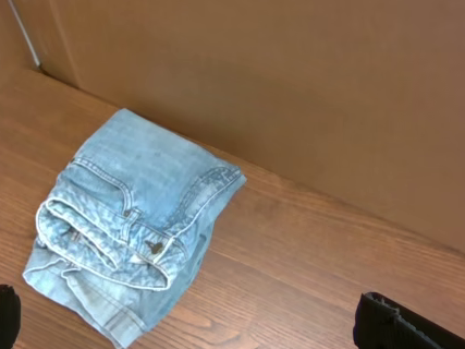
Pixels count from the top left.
how far the denim seen at [141, 194] from gripper fingers
Answer: 15.4 in.
